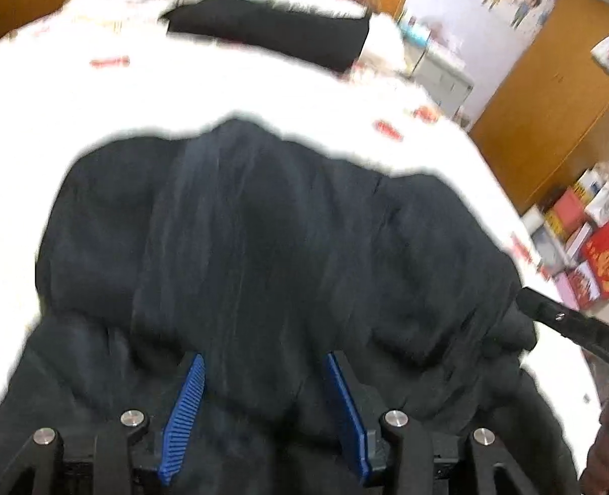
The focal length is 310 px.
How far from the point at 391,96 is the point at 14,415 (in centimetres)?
103.5

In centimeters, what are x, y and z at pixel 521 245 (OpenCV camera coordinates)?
(52.4, -1.9, 61.0)

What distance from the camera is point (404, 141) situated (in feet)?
2.08

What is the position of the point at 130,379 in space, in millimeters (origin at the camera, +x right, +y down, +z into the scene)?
(-86, 65, 127)

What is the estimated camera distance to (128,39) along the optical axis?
0.53m

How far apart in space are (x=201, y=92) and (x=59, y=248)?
0.38 m

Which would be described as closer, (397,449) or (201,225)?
(397,449)

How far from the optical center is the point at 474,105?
189.5 cm

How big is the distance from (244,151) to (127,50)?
54.8cm

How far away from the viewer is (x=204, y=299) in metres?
0.16

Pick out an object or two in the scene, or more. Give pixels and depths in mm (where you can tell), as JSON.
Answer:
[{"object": "wooden wardrobe", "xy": [568, 82]}, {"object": "black folded garment", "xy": [271, 30], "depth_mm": 658}, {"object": "large black puffer jacket", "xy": [266, 254], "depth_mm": 177}, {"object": "bed", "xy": [114, 98], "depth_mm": 353}]

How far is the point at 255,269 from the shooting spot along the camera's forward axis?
173mm

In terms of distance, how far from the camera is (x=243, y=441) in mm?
130

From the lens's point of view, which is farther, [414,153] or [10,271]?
[414,153]

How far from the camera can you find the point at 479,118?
1.95 metres

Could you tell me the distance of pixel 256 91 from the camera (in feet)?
1.66

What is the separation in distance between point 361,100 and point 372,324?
2.226ft
